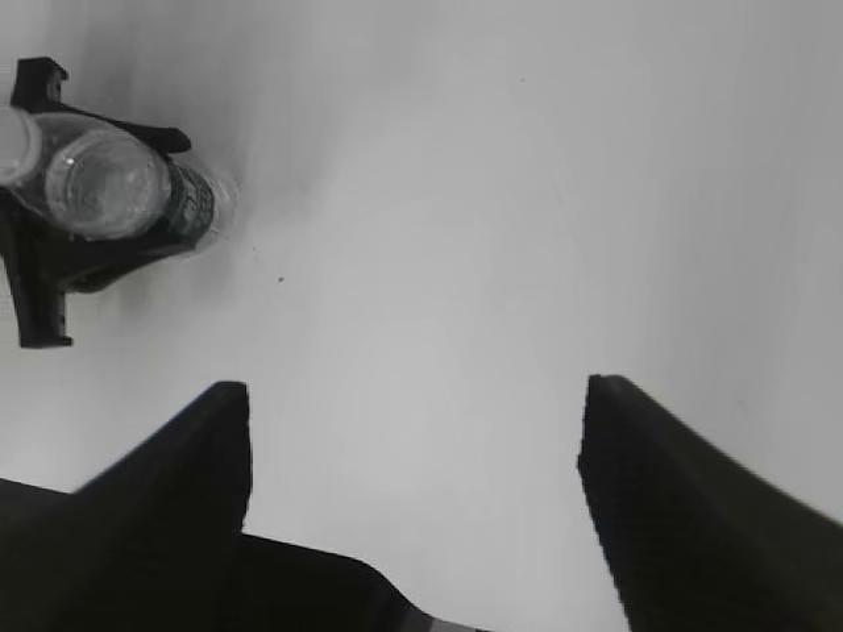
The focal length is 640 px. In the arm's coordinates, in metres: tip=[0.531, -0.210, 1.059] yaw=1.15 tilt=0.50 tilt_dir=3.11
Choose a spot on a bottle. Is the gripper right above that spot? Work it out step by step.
Bottle: at (81, 171)
Going straight down, the gripper lands at: (503, 347)
Gap right in the image ≈ -0.179 m
Gap up in the image ≈ 0.086 m
Image right, in the arm's axes = (cos(yaw), sin(yaw)) = (cos(1.15), sin(1.15)) = (0.408, 0.913)
Image up, in the arm's axes = (-sin(yaw), cos(yaw)) = (-0.913, 0.408)
Move = gap right · image right + gap up · image up = -0.179 · (0.408, 0.913) + 0.086 · (-0.913, 0.408) = (-0.152, -0.128) m
New position = tip + move = (0.531, -0.210) + (-0.152, -0.128) = (0.379, -0.338) m
Length of the move = √((-0.152)² + (-0.128)²) = 0.199 m
Lined up (within 0.02 m)? 0.199 ≥ 0.02, so no
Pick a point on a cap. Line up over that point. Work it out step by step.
Cap: at (19, 128)
Going straight down, the gripper lands at: (503, 347)
Gap right in the image ≈ -0.179 m
Gap up in the image ≈ 0.095 m
Image right, in the arm's axes = (cos(yaw), sin(yaw)) = (cos(1.15), sin(1.15)) = (0.408, 0.913)
Image up, in the arm's axes = (-sin(yaw), cos(yaw)) = (-0.913, 0.408)
Move = gap right · image right + gap up · image up = -0.179 · (0.408, 0.913) + 0.095 · (-0.913, 0.408) = (-0.160, -0.125) m
New position = tip + move = (0.531, -0.210) + (-0.160, -0.125) = (0.371, -0.335) m
Length of the move = √((-0.160)² + (-0.125)²) = 0.203 m
Lined up before the move (within 0.02 m)? 0.203 ≥ 0.02, so no
